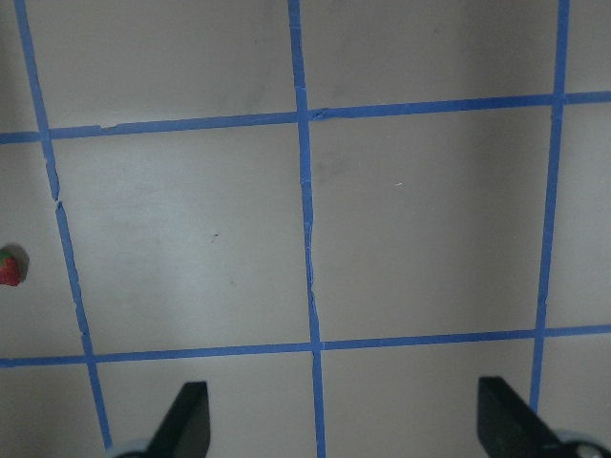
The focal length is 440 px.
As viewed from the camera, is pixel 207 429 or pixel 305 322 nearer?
pixel 207 429

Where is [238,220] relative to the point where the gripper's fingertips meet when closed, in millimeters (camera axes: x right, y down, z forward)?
(-80, -67, 280)

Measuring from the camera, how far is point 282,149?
42.3 cm

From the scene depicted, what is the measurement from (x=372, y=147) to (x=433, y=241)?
0.374 feet

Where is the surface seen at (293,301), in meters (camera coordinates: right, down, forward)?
(-0.014, 0.074, 0.463)

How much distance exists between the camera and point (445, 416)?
49.8 centimetres

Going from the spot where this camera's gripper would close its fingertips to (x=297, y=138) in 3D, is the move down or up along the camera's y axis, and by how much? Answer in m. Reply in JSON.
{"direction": "up", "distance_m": 0.145}

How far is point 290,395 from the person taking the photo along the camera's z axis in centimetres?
49.2

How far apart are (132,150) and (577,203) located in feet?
1.428

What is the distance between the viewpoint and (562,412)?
496 millimetres

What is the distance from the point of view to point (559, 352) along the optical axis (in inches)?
18.80

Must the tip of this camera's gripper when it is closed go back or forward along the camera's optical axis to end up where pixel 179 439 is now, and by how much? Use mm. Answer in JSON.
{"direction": "back", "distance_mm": 46}

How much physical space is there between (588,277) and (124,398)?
1.683 feet

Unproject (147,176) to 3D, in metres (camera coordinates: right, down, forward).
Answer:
(-0.154, -0.053, 0.429)

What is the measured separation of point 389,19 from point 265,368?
0.369 metres

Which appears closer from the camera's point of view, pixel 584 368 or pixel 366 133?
pixel 366 133

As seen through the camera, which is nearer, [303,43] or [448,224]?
[303,43]

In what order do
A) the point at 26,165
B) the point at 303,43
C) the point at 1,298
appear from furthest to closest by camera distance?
the point at 1,298, the point at 26,165, the point at 303,43

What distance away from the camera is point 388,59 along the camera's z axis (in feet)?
1.318

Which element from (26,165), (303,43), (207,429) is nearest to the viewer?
(207,429)

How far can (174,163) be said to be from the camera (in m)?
0.426

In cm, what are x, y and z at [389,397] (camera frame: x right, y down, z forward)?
(9.2, 18.6, 49.2)

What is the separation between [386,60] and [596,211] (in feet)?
0.839

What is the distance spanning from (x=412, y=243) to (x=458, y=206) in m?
0.057

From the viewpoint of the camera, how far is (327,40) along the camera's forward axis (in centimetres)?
39.8

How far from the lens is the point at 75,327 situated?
46.9 centimetres

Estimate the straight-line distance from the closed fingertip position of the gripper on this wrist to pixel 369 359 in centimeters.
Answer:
33.5
